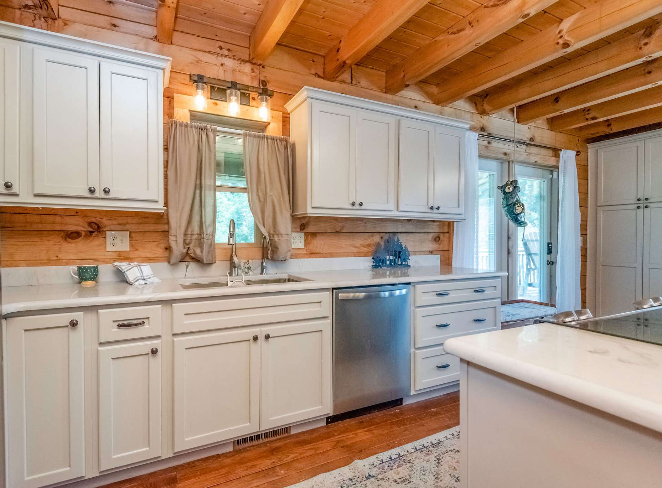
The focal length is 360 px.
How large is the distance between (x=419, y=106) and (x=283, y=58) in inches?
52.5

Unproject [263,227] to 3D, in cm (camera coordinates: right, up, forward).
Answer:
(-48, 12, 256)

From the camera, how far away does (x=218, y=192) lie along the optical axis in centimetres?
256

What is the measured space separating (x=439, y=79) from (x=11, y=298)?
3.47 meters

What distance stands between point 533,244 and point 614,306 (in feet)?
3.87

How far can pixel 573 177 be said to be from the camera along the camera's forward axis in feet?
13.7

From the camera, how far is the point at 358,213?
2705 mm

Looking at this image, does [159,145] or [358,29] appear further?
[358,29]

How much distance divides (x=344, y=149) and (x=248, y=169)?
2.31 ft

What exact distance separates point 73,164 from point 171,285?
798 mm

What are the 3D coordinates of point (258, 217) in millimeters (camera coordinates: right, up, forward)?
(-511, 185, 2551)

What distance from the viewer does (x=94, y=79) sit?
6.32 ft

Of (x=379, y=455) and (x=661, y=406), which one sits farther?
(x=379, y=455)

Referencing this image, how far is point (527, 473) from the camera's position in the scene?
2.68 ft

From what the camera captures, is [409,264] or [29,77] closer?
[29,77]

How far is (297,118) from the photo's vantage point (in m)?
2.65

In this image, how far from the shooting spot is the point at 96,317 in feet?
5.60

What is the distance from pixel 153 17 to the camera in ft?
7.64

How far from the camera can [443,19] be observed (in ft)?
8.27

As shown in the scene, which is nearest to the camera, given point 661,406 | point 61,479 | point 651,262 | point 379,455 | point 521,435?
point 661,406

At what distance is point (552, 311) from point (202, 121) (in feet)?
13.3

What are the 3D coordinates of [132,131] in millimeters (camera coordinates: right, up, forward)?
(-1102, 622, 2020)

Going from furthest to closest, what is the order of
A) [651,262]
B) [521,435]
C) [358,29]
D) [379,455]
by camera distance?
[651,262] → [358,29] → [379,455] → [521,435]
